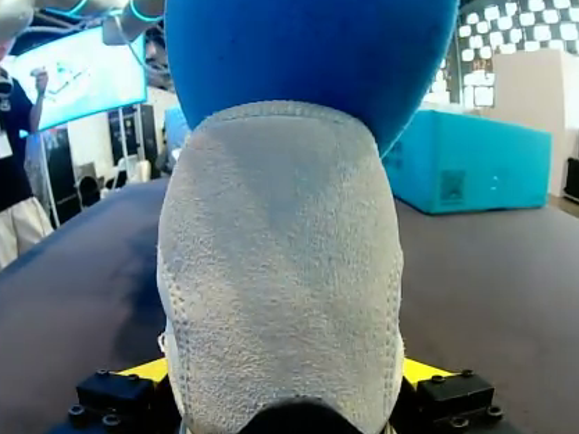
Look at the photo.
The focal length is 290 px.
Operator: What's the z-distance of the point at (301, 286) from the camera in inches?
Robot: 2.7 inches.
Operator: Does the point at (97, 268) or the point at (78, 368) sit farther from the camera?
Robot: The point at (97, 268).
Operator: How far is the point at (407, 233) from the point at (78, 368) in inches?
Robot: 13.1 inches.
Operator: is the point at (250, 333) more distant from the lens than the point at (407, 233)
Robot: No.
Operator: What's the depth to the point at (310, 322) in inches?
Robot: 2.6 inches.
